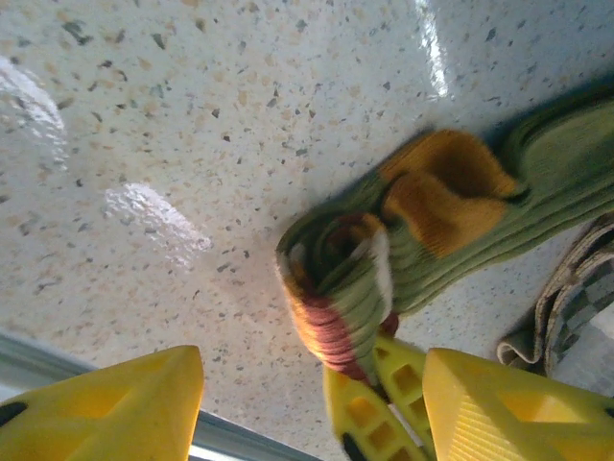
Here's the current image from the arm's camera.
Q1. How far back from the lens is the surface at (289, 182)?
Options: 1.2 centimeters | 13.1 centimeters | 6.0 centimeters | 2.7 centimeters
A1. 13.1 centimeters

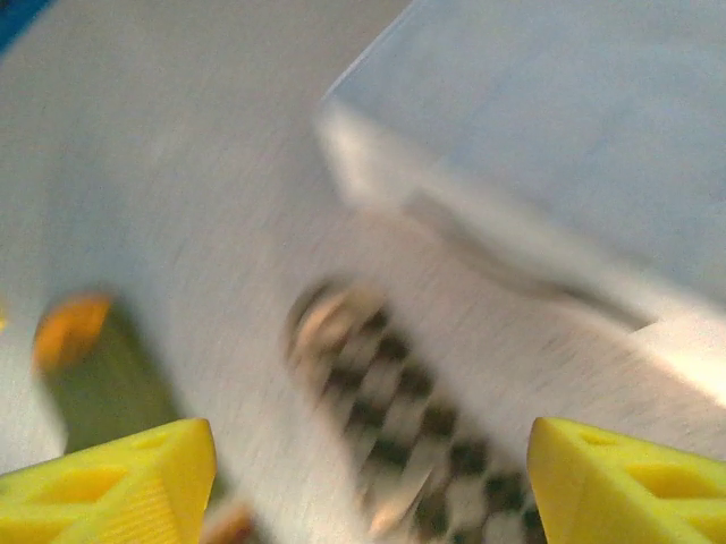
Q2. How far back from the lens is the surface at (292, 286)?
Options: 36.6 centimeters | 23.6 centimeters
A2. 36.6 centimeters

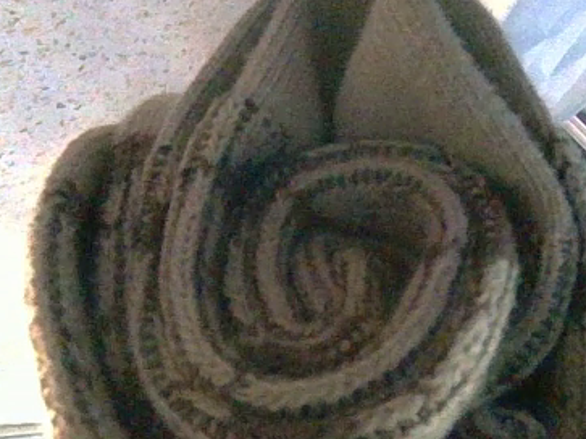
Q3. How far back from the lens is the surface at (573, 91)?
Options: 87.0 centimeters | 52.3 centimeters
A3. 52.3 centimeters

